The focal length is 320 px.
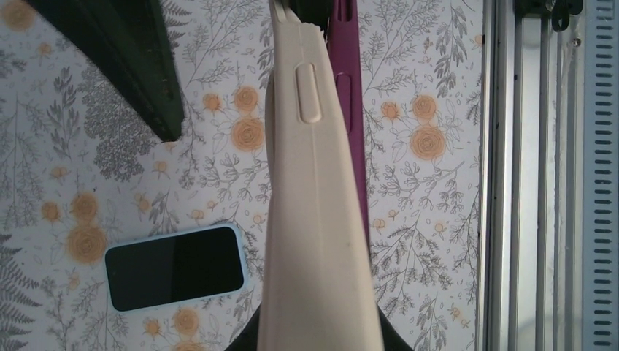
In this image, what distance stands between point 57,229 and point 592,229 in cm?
60.1

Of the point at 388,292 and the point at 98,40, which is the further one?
the point at 388,292

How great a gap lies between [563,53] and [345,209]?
448 millimetres

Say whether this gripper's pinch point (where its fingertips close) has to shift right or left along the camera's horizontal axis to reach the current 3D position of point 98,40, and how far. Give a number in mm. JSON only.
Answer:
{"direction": "left", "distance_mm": 57}

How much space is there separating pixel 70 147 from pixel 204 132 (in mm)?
155

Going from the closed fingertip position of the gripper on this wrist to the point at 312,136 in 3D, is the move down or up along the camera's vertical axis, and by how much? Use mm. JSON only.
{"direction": "up", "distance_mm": 40}

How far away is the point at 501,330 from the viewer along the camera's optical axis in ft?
1.14

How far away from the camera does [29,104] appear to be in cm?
36.0

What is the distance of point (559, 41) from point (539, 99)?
71 mm

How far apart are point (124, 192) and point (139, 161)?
0.126ft

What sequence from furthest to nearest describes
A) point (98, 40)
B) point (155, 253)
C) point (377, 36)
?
point (377, 36) > point (155, 253) > point (98, 40)

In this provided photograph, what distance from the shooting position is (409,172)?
35.6 cm

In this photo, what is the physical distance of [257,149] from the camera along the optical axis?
35.8 cm

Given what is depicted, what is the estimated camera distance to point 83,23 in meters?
0.08

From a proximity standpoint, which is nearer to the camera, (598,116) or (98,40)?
(98,40)

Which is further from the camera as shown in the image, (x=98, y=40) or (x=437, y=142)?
(x=437, y=142)

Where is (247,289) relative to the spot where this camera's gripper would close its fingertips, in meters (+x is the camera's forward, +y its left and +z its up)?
(0.255, 0.072, -0.093)

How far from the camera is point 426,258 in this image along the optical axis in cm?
35.2

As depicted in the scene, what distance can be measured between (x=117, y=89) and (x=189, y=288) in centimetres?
29.8

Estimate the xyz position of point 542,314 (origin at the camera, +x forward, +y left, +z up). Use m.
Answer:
(0.347, -0.258, -0.155)

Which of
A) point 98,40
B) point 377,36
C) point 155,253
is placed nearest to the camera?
point 98,40

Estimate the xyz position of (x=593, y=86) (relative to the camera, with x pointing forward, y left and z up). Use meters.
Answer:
(0.355, -0.322, 0.100)

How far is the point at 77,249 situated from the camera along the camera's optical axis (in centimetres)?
35.3

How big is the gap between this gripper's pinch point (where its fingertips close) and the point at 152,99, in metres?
0.08

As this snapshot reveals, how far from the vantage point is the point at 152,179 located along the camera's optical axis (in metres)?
0.36

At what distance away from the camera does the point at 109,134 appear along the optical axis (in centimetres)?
35.9

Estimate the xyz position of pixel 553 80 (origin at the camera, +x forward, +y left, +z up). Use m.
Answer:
(0.357, -0.278, 0.108)
